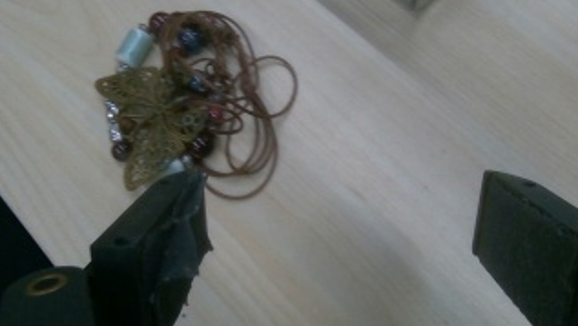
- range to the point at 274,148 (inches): 6
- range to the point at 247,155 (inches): 6
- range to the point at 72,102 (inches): 6
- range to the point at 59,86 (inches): 6
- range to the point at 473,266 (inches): 5
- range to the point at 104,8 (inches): 7
